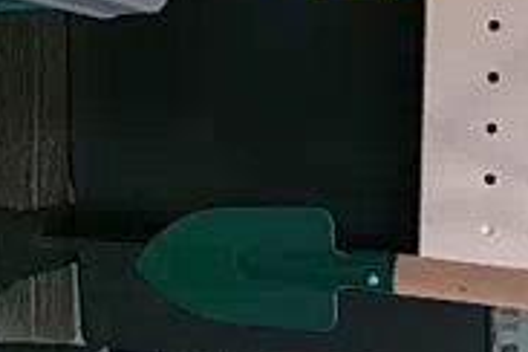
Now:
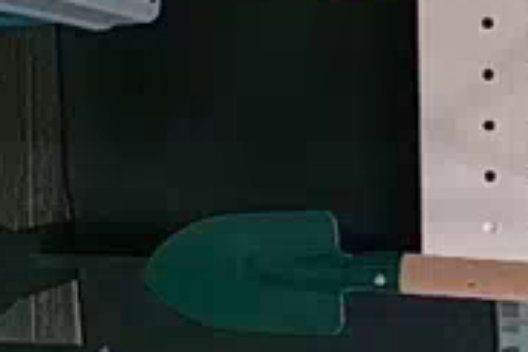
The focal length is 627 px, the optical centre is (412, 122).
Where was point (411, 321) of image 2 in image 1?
[405, 318]
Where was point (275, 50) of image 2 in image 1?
[282, 43]
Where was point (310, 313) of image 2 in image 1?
[302, 309]
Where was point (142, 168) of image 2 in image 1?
[146, 155]
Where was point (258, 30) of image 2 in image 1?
[265, 22]
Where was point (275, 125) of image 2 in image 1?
[279, 118]
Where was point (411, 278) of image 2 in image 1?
[404, 279]
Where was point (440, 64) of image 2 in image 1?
[445, 65]
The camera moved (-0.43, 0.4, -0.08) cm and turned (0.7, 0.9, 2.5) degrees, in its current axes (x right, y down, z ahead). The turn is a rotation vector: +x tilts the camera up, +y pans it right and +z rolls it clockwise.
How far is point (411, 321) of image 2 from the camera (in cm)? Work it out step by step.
In image 1: (405, 318)
Lens distortion: small
With the camera's turn undone = (405, 318) rotated by (-0.7, -0.9, -2.5) degrees = (404, 327)
Shift in x = 404 - 411 = -7 px, too small to triangulate
Estimated depth ≈ 40.9 cm
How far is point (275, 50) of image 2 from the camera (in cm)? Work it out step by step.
In image 1: (282, 43)
Lens distortion: small
With the camera's turn undone = (282, 43) rotated by (-0.7, -0.9, -2.5) degrees = (269, 56)
Shift in x = 269 - 275 = -6 px, too small to triangulate
Estimated depth ≈ 40.3 cm
